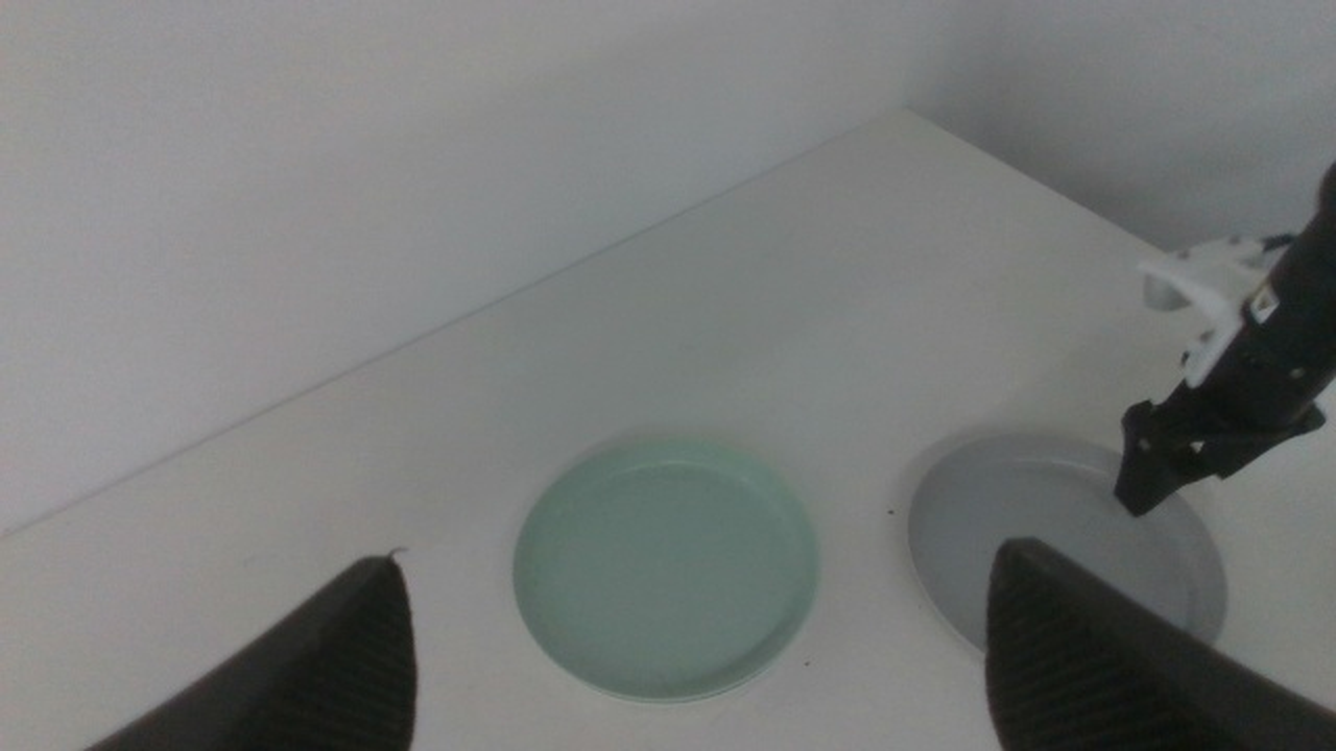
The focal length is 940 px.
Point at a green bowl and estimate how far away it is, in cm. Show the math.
Position in the image: (664, 551)
Edges: (514, 569), (817, 569)
Size in pixels = 817 - 514 = 303 px
Actual size: about 18.5 cm
Distance from the camera = focal length * actual size / size in pixels = 940 * 18.5 / 303 = 57.4 cm
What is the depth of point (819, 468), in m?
0.639
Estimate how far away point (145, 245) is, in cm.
56.6
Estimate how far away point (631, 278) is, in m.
0.780
